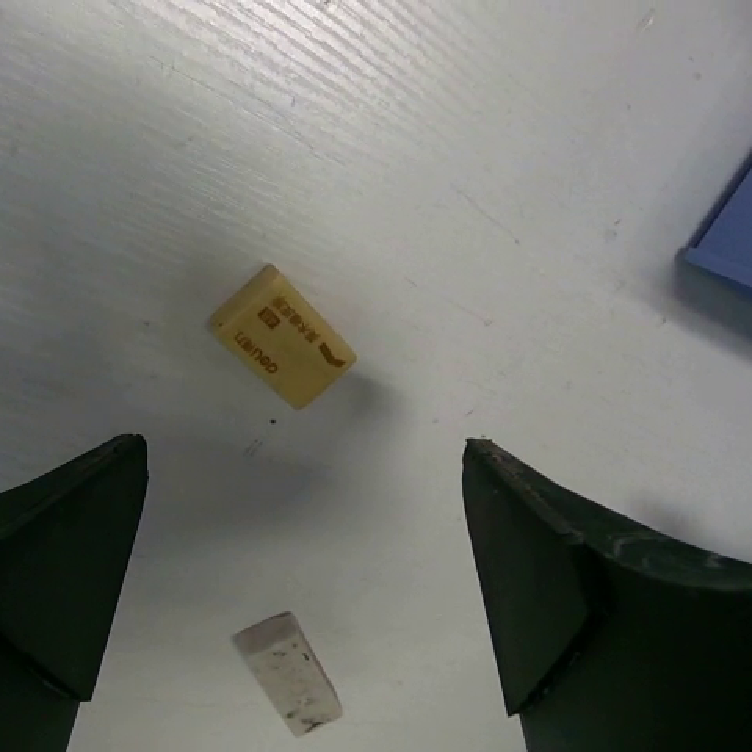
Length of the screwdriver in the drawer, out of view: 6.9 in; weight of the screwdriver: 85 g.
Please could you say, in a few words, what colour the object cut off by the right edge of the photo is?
Blue, slightly purplish
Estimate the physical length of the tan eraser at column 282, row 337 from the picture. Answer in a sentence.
The estimate for the length of the tan eraser at column 282, row 337 is 1.3 inches.
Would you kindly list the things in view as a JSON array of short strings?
["eraser with printed text", "worn eraser with dark smudges", "partly visible object at the right edge", "gripper fingers", "tabletop"]
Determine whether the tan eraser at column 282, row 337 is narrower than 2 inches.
Yes.
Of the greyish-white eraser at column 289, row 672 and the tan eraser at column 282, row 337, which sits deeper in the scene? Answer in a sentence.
As for the greyish-white eraser at column 289, row 672 and the tan eraser at column 282, row 337, the farther away is the greyish-white eraser.
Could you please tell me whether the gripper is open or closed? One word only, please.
Open
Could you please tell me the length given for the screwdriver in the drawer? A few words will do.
6.9 in
